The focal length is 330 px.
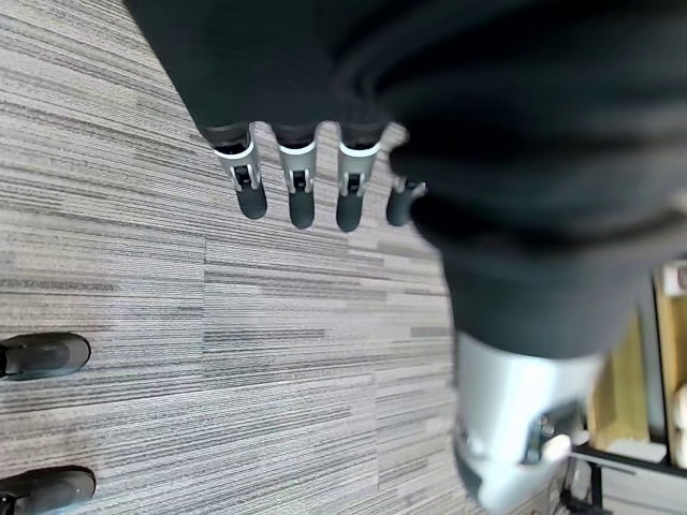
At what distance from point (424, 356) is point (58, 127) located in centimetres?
87.9

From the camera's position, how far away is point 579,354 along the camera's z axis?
0.078m

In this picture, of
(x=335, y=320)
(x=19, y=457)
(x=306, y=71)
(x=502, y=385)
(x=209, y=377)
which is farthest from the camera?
(x=335, y=320)

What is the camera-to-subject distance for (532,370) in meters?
0.084

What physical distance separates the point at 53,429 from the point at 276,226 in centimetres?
46.5

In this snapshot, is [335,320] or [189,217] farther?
[335,320]

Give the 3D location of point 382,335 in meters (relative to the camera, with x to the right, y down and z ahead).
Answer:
(0.079, 0.146, 0.833)

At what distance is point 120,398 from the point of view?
50.8 cm

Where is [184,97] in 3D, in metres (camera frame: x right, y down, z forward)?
(-0.039, -0.042, 0.077)

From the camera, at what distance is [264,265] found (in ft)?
2.165

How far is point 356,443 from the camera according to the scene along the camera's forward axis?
766 mm

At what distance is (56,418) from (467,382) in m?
0.596

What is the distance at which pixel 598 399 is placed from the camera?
35.74 inches

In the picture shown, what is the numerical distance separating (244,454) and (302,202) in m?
0.606

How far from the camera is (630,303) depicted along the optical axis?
0.072m

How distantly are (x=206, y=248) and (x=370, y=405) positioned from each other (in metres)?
0.510

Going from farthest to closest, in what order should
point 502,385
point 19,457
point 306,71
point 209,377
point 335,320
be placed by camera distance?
point 335,320 → point 209,377 → point 19,457 → point 502,385 → point 306,71

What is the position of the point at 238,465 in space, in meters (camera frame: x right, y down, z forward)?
(-0.205, 0.344, 0.610)

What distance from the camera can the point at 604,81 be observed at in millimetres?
39

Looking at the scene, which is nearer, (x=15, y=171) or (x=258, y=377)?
(x=15, y=171)

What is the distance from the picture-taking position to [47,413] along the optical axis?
17.93 inches

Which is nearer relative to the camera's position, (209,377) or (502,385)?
(502,385)
